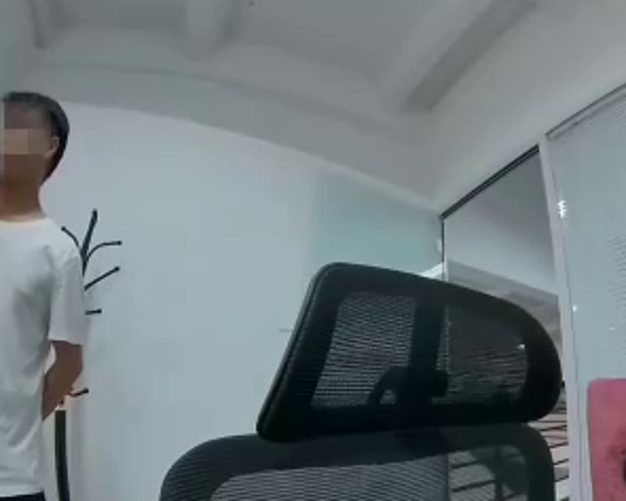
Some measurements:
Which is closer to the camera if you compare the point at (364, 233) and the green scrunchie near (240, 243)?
This photo doesn't show any green scrunchie.
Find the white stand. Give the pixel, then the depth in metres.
I'd need a view that shows the white stand, and this one doesn't.
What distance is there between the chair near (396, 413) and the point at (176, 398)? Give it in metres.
Approximately 1.41 m.
